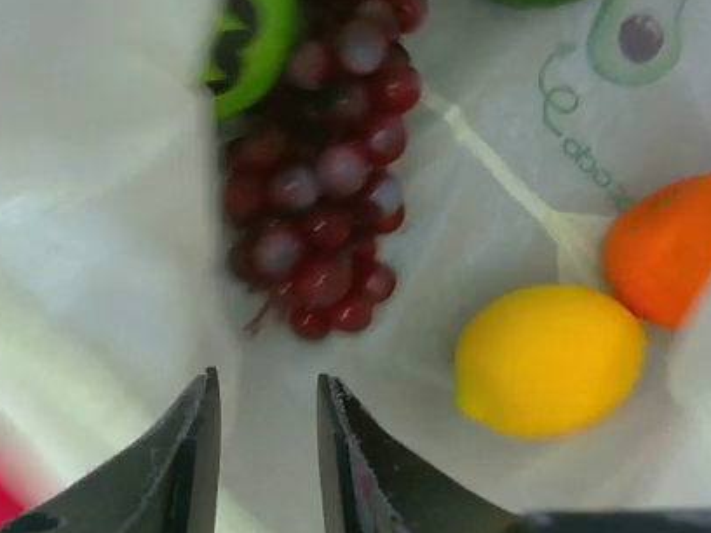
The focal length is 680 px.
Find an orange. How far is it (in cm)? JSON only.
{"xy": [673, 246], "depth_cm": 28.9}
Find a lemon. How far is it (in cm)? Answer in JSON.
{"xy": [548, 357], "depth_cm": 29.2}
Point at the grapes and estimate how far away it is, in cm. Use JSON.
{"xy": [325, 138], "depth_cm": 27.0}
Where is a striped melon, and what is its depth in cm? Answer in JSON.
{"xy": [255, 28], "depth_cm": 23.3}
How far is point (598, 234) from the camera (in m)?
0.341
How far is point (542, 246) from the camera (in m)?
0.338
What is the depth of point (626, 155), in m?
0.339
